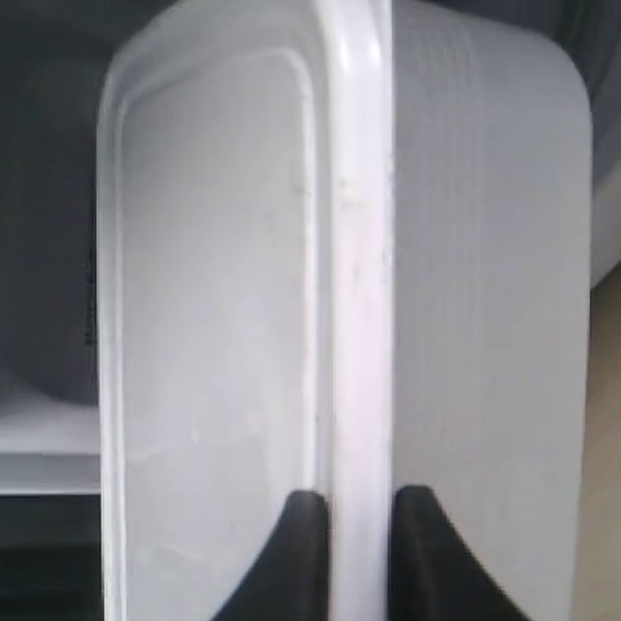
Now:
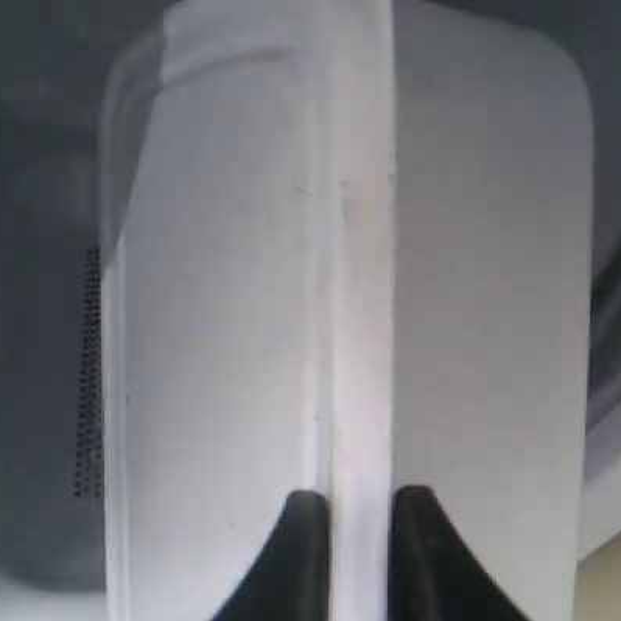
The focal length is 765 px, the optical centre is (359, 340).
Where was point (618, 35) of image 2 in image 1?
out of view
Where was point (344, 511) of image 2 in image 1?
moved
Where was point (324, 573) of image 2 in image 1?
on the gripper
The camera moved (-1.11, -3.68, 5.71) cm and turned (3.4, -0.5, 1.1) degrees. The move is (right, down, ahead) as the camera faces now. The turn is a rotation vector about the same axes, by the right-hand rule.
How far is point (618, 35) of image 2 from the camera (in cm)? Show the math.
Same point in image 1: out of view, so can't triangulate
Depth ≈ 21.2 cm
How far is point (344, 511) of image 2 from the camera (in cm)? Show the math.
Same point in image 1: it moved, so can't triangulate
Depth ≈ 10.6 cm
